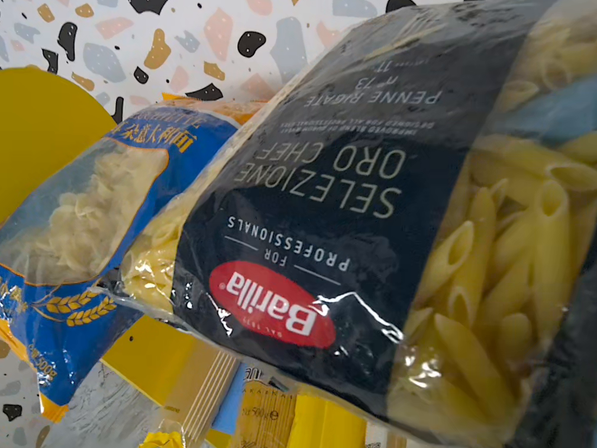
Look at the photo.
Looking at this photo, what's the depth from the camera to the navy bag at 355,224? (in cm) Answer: The z-distance from the camera to the navy bag at 355,224 is 14.4 centimetres.
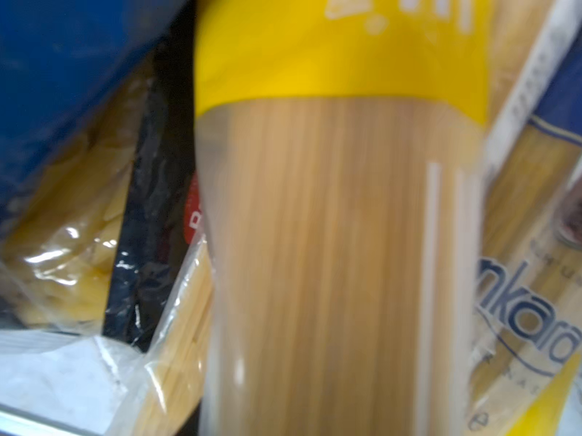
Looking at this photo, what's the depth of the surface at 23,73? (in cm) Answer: The z-distance from the camera to the surface at 23,73 is 4.4 centimetres.
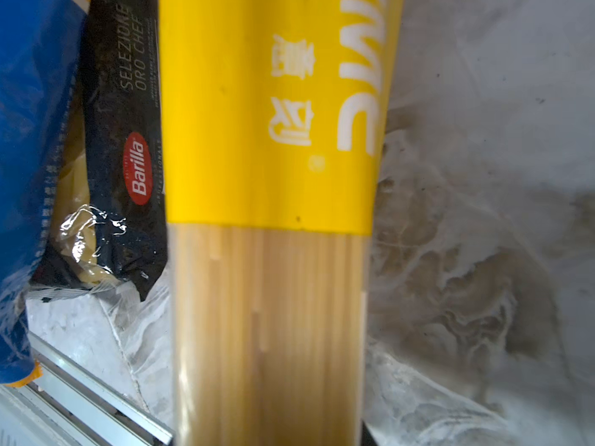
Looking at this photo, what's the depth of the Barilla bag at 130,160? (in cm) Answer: The z-distance from the camera to the Barilla bag at 130,160 is 16.3 centimetres.
